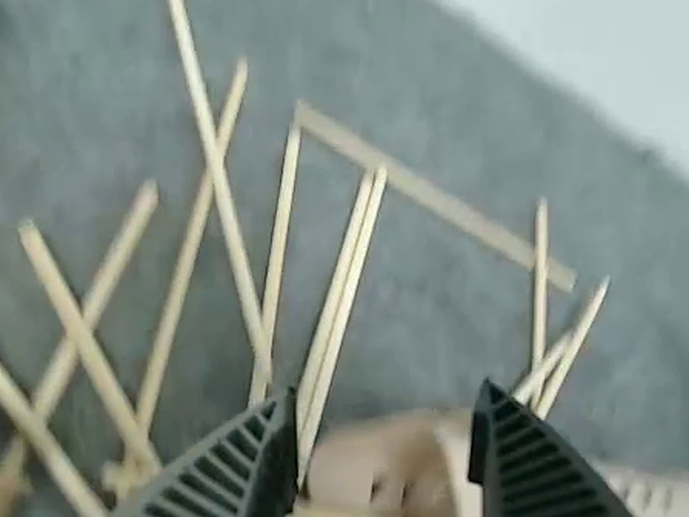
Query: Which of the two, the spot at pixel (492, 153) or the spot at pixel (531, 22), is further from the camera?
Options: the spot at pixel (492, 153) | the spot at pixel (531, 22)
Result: the spot at pixel (531, 22)
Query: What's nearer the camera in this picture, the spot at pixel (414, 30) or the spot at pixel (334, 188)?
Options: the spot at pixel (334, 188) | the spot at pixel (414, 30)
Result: the spot at pixel (334, 188)
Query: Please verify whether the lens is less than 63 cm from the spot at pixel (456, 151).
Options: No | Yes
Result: Yes
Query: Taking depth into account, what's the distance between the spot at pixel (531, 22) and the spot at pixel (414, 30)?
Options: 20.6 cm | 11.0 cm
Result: 11.0 cm
